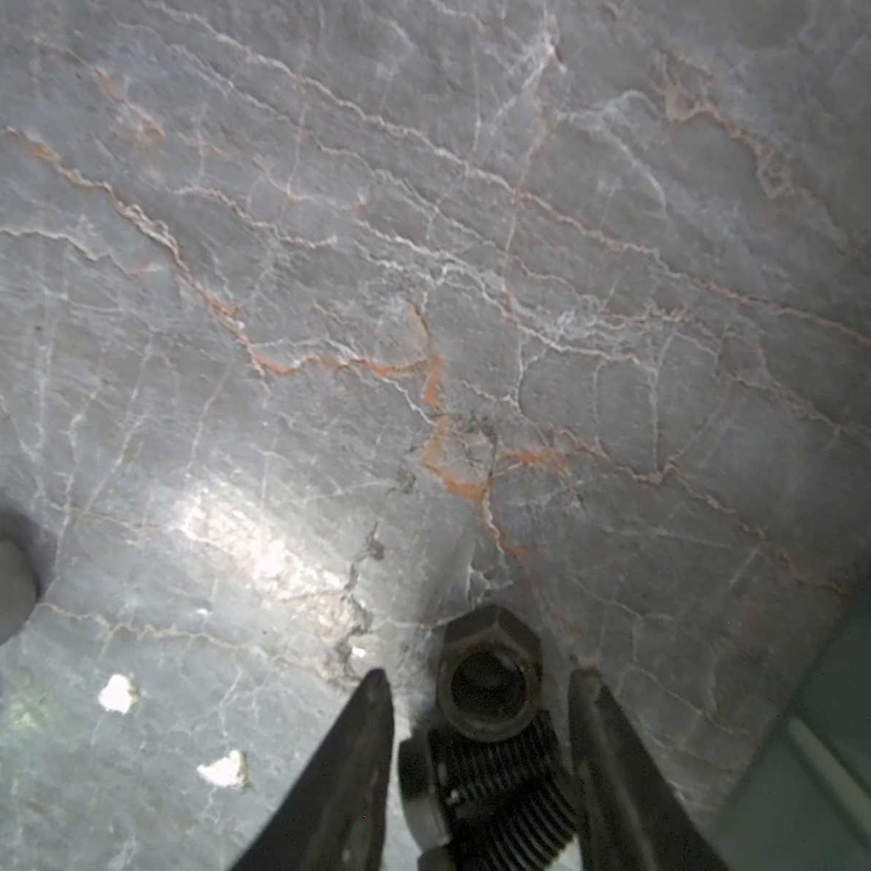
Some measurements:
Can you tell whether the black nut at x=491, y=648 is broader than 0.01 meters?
Yes.
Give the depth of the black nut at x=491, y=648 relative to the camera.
98 millimeters.
